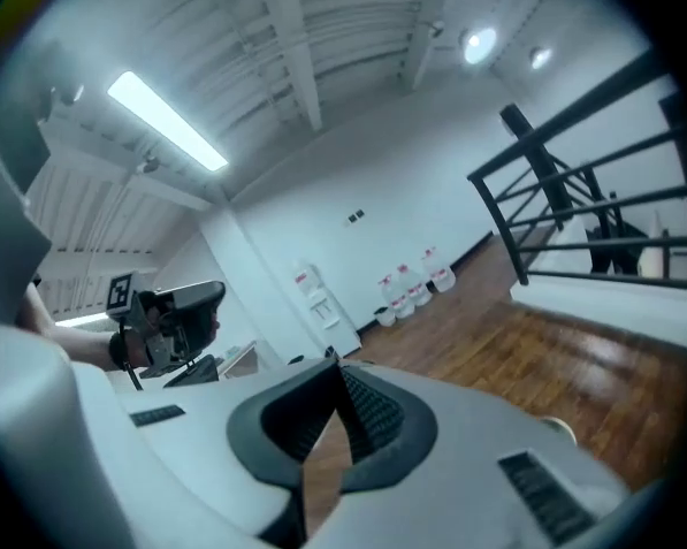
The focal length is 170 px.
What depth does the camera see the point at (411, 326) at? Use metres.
1.703 metres

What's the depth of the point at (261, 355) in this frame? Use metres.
2.280 metres

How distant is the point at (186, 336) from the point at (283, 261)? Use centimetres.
207.9 centimetres

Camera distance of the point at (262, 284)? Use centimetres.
202.2 centimetres

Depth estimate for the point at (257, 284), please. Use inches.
79.6 inches

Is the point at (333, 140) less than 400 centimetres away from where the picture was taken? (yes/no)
yes

